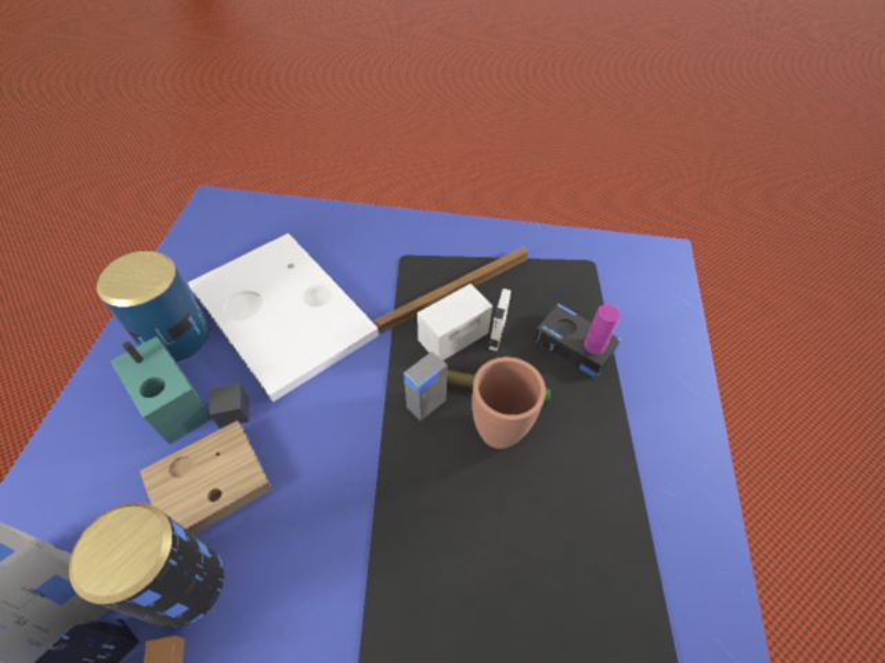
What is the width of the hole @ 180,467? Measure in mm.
~21 millimeters.

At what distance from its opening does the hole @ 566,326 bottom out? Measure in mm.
~3 millimeters.

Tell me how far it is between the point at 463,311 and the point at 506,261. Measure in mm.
~131 millimeters.

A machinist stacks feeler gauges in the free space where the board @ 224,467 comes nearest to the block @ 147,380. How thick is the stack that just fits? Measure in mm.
~24 millimeters.

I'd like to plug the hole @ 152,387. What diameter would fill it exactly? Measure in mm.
~24 millimeters.

